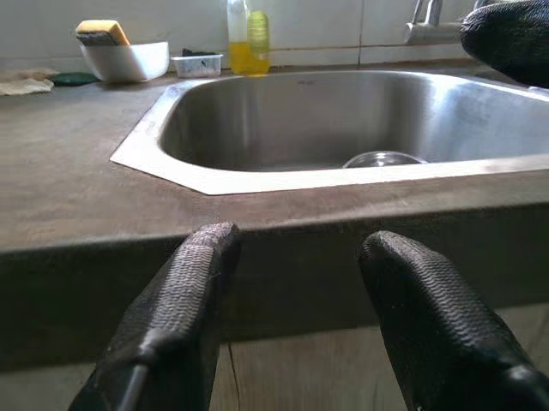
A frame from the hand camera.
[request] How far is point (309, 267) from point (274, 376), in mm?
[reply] Approx. 118 millimeters.
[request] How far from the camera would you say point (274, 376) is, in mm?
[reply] Approx. 251 millimeters.
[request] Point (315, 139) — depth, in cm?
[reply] Approx. 67.2 centimeters.
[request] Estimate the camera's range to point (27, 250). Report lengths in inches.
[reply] Approx. 6.0 inches.
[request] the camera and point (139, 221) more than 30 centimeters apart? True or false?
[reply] False.
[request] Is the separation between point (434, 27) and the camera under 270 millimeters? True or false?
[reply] False.
